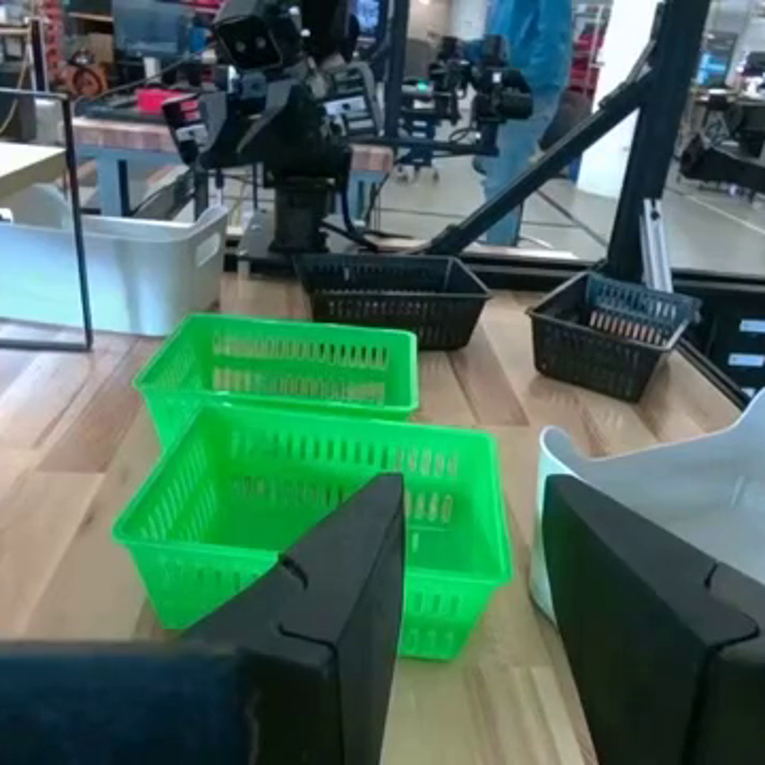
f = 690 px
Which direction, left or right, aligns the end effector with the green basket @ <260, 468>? Compared with the jaws, the green basket @ <260, 468> is off to the left.
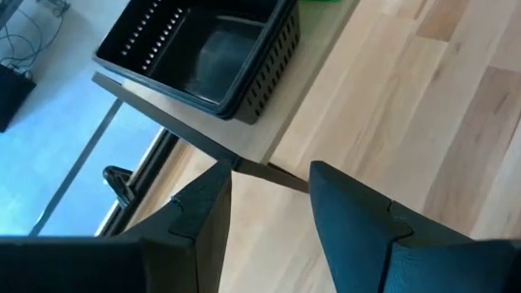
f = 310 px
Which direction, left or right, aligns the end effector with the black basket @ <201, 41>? Compared with the jaws, the black basket @ <201, 41> is off to the left.
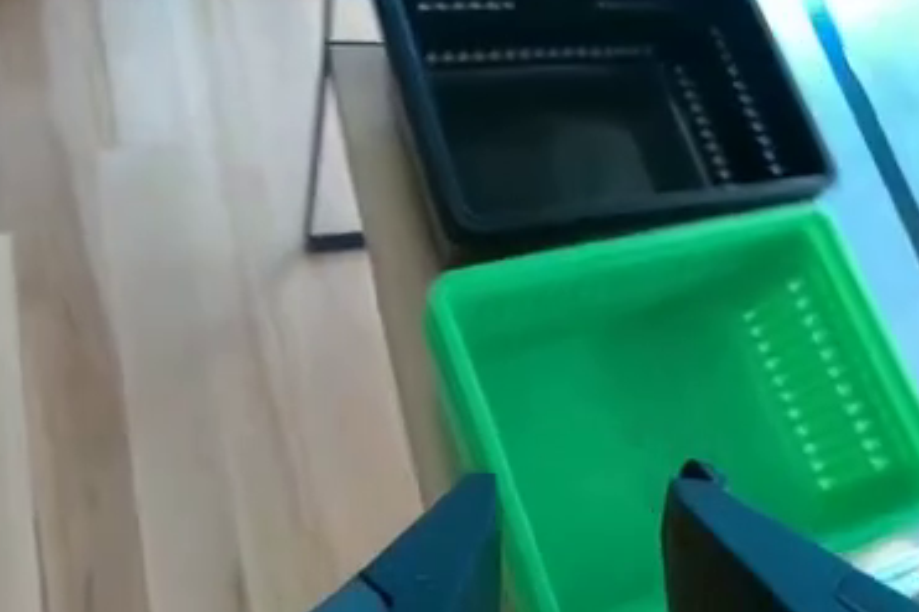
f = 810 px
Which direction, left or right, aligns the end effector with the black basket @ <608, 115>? Compared with the jaws, the black basket @ <608, 115> is off to the right.
